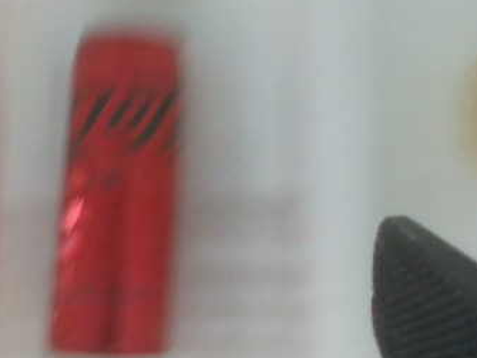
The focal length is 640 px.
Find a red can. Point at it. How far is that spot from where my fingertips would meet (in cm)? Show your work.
Where the fingertips would meet: at (178, 273), depth: about 11.9 cm
Red can: at (110, 305), depth: about 23.0 cm
Forward = object depth - fingertip depth = 23.0 - 11.9 = 11.1 cm
Right of the fingertips: about -2.0 cm
Down from the fingertips: about 4.0 cm
Distance = sqrt(forward^2 + right^2 + down^2) = sqrt(11.1^2 + (-2.0)^2 + 4.0^2) = 12.0 cm
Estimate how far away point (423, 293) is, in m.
0.099
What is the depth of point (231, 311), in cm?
30.9
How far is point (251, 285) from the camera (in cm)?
31.1
